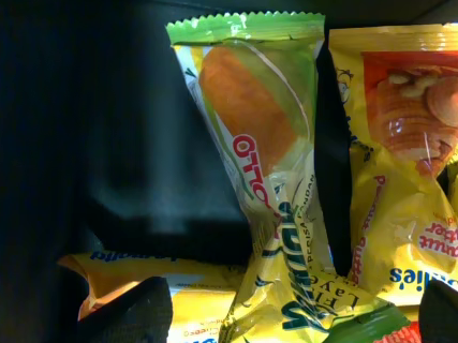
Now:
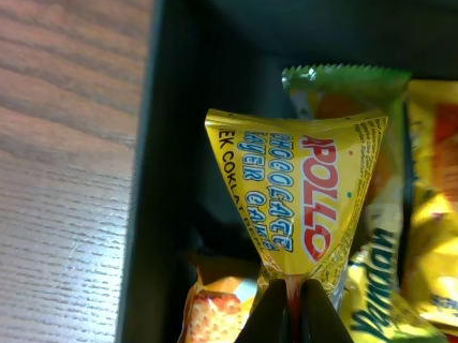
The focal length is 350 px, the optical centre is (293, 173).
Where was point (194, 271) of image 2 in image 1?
[86, 282]
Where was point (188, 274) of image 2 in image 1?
[82, 287]
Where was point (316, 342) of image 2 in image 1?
on the gripper
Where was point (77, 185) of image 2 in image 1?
out of view
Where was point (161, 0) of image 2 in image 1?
out of view
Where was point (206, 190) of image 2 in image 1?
[98, 179]
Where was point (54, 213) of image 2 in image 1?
out of view
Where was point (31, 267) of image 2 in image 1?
out of view
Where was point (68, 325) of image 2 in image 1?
out of view
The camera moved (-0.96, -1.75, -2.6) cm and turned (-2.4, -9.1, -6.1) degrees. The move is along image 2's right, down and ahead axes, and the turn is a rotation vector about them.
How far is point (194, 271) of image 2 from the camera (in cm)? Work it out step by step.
In image 1: (86, 282)
Lens distortion: small
Corrected for the turn = (86, 282) rotated by (2.4, 9.1, 6.1) degrees = (148, 241)
Parallax in x = 148 − 194 = -46 px
Pixels from centre = 148 − 293 = -145 px
Depth = (focal length × move right − pixels from centre × move ahead) / parallax = (350 × (-0.96) − (-145) × (-2.6)) / (-46) = (-336 − 377) / (-46) = -713 / (-46) = 15.5 cm
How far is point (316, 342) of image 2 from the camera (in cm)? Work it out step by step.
In image 1: it moves with the camera, so can't triangulate
Estimated depth ≈ 6.1 cm
